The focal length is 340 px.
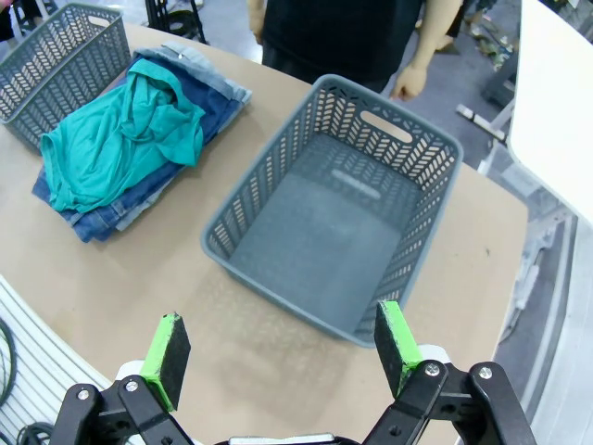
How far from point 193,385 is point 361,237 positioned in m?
0.316

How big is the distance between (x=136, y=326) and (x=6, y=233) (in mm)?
326

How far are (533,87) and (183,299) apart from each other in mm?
979

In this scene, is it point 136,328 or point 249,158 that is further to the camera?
point 249,158

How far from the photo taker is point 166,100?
435mm

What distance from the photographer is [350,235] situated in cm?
48.9

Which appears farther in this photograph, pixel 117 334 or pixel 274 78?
pixel 274 78

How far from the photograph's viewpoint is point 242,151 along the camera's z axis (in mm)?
529

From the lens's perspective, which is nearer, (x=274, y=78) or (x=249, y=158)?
(x=249, y=158)

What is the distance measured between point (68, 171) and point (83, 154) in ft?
0.116

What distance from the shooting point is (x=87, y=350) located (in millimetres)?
399

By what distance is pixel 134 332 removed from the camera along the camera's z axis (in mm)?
418

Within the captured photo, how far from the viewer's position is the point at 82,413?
0.072 metres

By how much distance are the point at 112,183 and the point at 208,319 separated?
22.4 centimetres

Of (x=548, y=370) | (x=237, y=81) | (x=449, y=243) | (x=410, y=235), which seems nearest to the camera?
(x=410, y=235)

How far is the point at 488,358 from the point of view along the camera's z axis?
1.444 ft

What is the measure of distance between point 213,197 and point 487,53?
257.2cm

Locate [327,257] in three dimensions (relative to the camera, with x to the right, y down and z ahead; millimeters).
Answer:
(44, 37, 475)

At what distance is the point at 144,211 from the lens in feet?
1.576

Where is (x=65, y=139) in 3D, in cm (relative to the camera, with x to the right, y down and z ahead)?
(-34.4, -13.6, 40.6)

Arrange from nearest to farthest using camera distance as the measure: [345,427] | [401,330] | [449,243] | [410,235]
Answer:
1. [401,330]
2. [345,427]
3. [410,235]
4. [449,243]

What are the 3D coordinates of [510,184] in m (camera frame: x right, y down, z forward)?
(1.196, -0.261, 1.609)

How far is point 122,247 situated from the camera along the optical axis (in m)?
0.457
